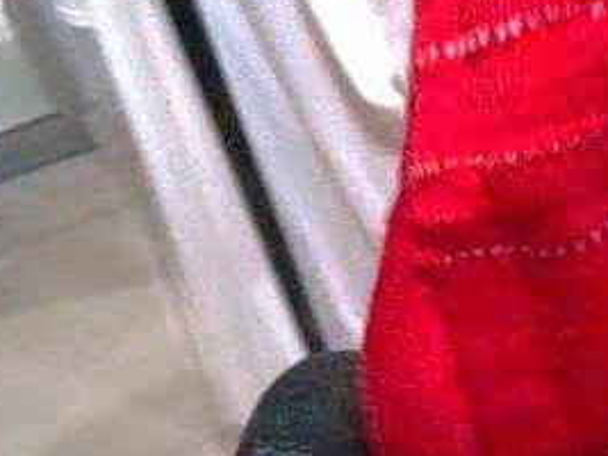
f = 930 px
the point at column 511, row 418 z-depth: 0.079 metres
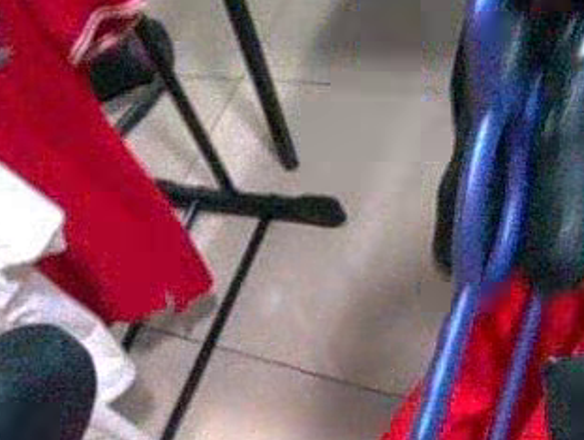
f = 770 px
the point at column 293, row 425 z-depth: 1.010 metres
